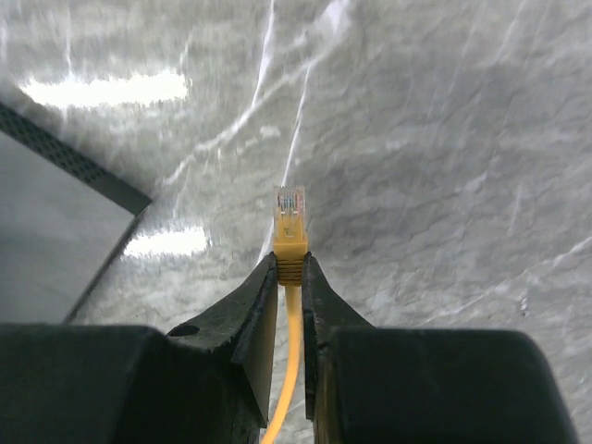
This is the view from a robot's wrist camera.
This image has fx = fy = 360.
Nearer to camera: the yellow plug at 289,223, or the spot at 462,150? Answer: The yellow plug at 289,223
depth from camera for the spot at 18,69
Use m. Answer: 0.146 m
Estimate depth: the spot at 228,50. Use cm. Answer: 15.2 cm
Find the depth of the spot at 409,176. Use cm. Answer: 17.8 cm
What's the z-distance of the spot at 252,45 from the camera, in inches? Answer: 6.0 in
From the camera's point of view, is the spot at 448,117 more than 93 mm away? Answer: Yes
